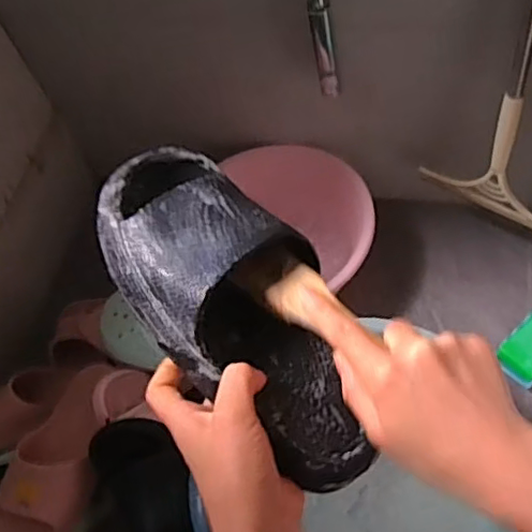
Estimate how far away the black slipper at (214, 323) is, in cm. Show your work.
Opposite edges: (116, 168), (375, 459)
True size across the line of sight ≈ 25.9 cm
Size in the image = √((375 - 116)² + (459 - 168)²) = 390 px
Focal length ≈ 630 px
Depth = focal length · true size / size in the image = 630 · 25.9 / 390 = 41.8 cm
